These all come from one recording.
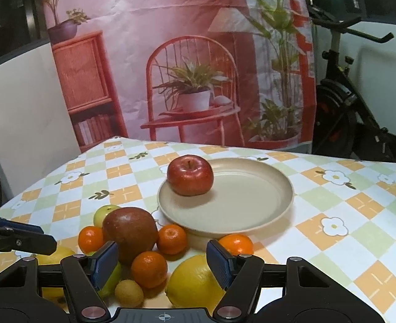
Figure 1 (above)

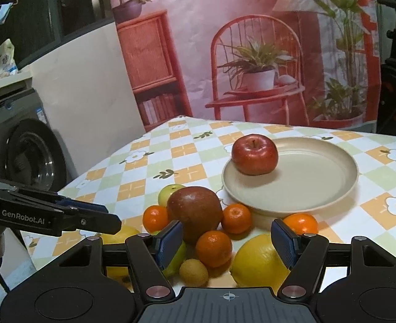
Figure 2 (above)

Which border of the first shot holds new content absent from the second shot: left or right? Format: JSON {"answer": "right"}
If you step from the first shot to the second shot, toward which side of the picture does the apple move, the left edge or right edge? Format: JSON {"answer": "right edge"}
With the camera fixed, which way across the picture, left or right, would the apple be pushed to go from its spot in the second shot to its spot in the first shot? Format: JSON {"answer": "left"}
